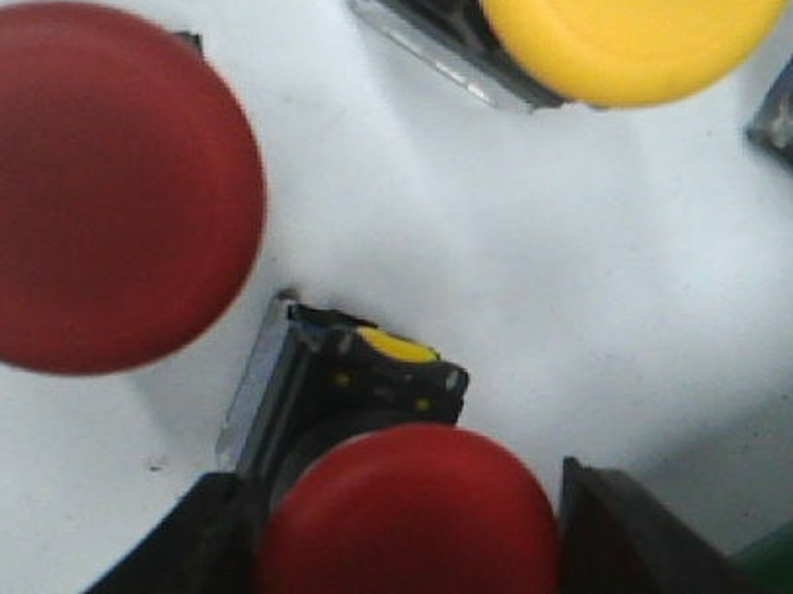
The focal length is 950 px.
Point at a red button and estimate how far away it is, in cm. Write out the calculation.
Pixel: (65, 170)
Opposite edges: (67, 2), (67, 372)
Span in pixels = 372 - 2 = 370 px
Physical span ≈ 3.7 cm
Depth = focal length · physical span / span in pixels = 950 · 3.7 / 370 = 9.5 cm
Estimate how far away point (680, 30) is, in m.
0.105
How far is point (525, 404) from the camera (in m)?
0.195
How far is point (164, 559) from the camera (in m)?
0.096
